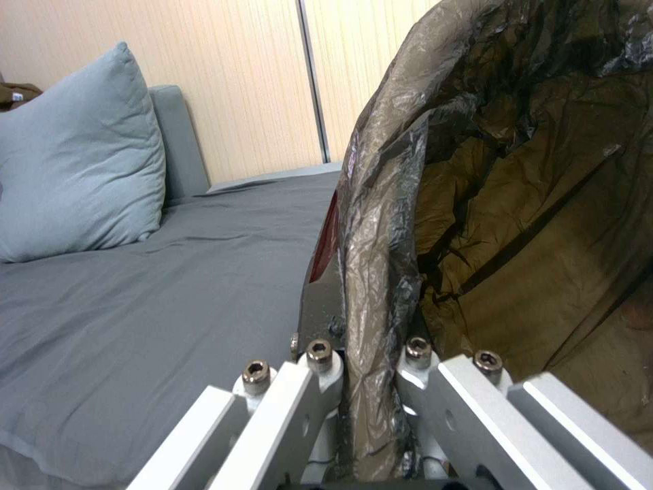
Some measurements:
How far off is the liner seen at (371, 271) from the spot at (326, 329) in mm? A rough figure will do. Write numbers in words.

twenty-three millimetres

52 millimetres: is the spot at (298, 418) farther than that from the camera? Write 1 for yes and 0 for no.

1

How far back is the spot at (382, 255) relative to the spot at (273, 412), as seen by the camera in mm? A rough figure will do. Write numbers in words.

twenty-five millimetres

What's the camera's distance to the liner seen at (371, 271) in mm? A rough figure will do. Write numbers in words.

one hundred five millimetres

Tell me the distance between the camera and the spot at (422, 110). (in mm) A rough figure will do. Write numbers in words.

one hundred ten millimetres

